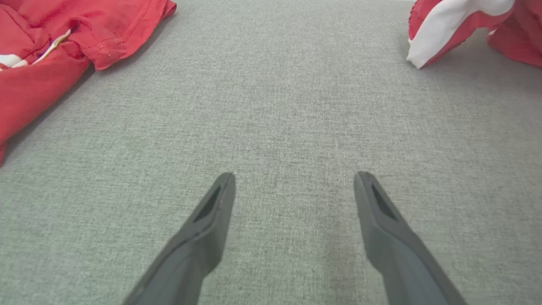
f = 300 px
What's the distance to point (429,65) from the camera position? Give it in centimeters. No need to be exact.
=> As far as I can tell, point (429,65) is 23cm from the camera.
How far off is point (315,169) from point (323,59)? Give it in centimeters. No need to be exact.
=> The vector from point (323,59) to point (315,169) has a length of 11cm.
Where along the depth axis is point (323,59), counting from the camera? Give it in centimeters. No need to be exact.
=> From where the picture was taken, point (323,59) is about 24cm away.
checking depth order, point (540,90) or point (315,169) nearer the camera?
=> From the camera's viewpoint, the closer of point (540,90) and point (315,169) is point (315,169).
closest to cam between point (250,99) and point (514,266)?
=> Of point (514,266) and point (250,99), the one nearer the lens is point (514,266).
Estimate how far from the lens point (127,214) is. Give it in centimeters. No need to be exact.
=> The camera is separated from point (127,214) by 16cm.
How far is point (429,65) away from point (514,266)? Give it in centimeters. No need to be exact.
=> The straight-line distance between point (429,65) and point (514,266) is 16cm.
